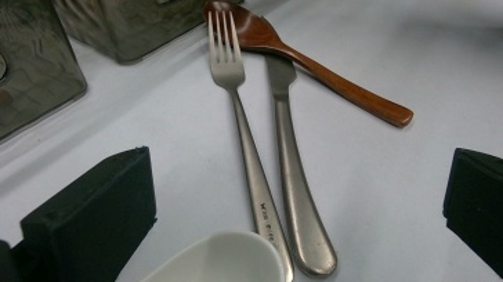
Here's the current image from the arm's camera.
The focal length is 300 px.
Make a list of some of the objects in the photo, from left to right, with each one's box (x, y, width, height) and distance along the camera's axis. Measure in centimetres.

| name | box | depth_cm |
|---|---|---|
| brown wooden spoon | [203, 1, 210, 126] | 23.8 |
| silver butter knife | [265, 55, 72, 223] | 13.4 |

